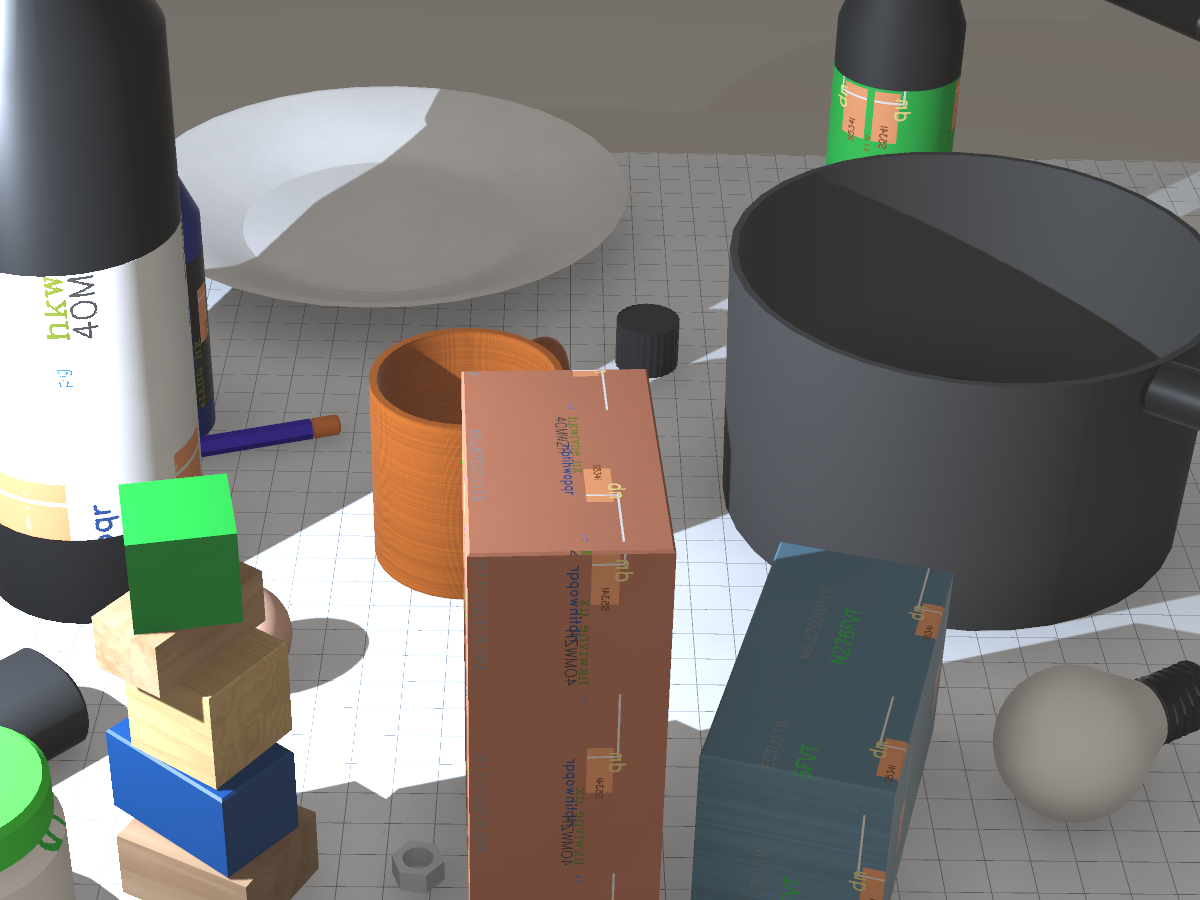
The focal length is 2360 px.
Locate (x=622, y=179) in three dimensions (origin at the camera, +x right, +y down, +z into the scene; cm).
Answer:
(1.2, -13.9, 121.0)

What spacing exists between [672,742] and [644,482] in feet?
0.63

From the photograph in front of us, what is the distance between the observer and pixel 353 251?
1181 mm

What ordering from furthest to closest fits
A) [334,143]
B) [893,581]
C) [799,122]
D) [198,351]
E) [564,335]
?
1. [799,122]
2. [334,143]
3. [564,335]
4. [198,351]
5. [893,581]

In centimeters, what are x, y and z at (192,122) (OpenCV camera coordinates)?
(-52.8, -42.5, 305.4)

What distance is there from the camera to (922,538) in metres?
0.91

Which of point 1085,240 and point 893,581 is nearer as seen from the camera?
point 893,581

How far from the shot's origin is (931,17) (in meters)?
1.08

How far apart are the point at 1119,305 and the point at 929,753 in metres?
0.26

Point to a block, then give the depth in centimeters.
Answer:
[203, 809], 76.1 centimeters

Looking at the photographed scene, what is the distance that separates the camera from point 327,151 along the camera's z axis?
1.27 meters

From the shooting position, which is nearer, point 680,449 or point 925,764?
point 925,764

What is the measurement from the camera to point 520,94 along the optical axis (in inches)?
124.06

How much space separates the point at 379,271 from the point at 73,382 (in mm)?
317

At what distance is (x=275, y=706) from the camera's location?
2.519 ft

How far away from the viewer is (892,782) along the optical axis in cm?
74.5

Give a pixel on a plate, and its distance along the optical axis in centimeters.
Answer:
[395, 195], 123.4 centimeters

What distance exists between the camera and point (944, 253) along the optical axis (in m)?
1.06

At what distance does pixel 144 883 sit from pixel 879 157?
0.46 meters
